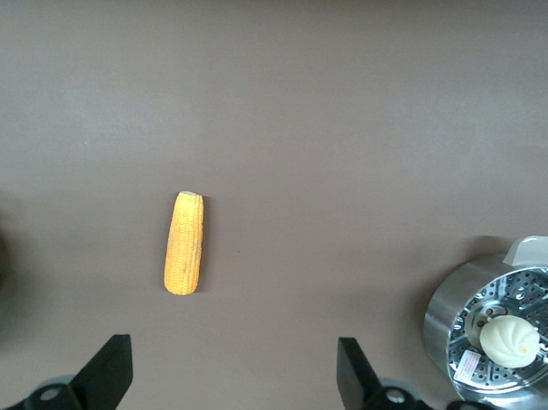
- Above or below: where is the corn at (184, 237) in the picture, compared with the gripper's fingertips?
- Above.
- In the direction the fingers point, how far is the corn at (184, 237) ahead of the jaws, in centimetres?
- 34.5 centimetres.
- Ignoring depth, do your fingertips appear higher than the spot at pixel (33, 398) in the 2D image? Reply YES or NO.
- YES.
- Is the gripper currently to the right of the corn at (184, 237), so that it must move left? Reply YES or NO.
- YES
